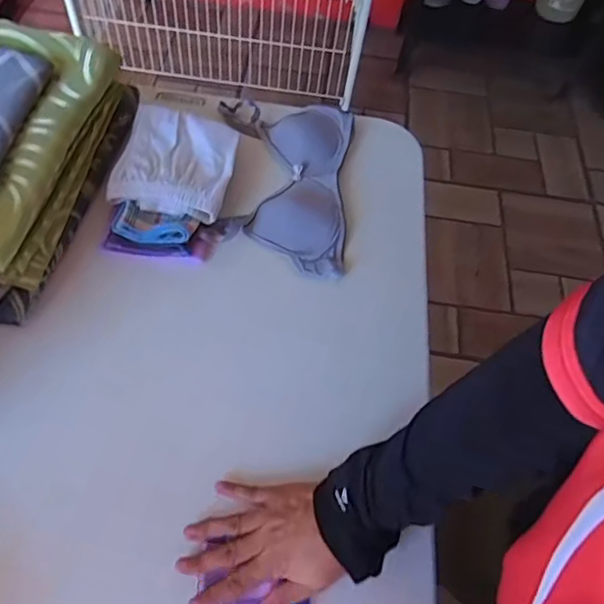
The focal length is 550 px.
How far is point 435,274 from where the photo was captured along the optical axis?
5.072ft

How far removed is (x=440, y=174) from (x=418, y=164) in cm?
102.3

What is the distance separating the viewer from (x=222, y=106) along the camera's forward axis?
0.785m

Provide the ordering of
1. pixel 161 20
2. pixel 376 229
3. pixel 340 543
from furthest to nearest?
pixel 161 20, pixel 376 229, pixel 340 543

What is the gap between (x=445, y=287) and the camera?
60.37 inches

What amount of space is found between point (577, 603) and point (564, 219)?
1.609 meters

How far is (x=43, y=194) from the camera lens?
58.9 centimetres

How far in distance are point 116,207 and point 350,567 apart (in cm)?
47.4

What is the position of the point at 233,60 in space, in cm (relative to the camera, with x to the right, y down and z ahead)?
(-22.4, -80.1, 171.9)

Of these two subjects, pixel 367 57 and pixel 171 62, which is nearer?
pixel 171 62

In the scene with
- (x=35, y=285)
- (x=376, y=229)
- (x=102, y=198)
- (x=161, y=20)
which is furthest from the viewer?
(x=161, y=20)

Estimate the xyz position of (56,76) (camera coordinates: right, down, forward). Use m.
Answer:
(-0.308, -0.283, 0.648)

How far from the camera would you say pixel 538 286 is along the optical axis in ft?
5.092

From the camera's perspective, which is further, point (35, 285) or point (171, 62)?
point (171, 62)

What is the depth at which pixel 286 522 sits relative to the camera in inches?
20.16

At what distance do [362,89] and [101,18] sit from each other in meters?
0.893

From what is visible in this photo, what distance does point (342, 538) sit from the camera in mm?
502

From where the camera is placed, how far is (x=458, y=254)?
1589 mm

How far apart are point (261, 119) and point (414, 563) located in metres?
0.590

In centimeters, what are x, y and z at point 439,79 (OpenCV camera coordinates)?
(50.9, -82.6, 196.1)

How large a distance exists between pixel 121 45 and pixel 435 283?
4.113 feet

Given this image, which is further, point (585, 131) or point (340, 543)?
point (585, 131)

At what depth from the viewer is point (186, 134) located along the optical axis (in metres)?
0.710
